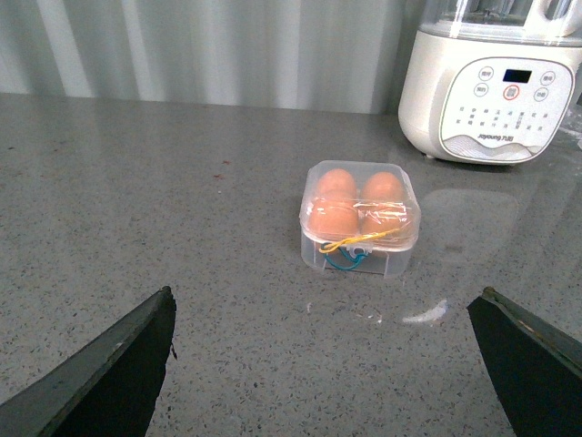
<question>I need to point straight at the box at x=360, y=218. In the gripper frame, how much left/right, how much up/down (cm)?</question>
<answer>right 4.8 centimetres, then down 7.4 centimetres</answer>
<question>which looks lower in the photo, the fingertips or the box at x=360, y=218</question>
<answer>the fingertips</answer>
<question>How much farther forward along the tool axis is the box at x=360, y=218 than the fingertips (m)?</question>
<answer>approx. 0.179 metres</answer>
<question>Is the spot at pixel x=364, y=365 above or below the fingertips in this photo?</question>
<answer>below</answer>
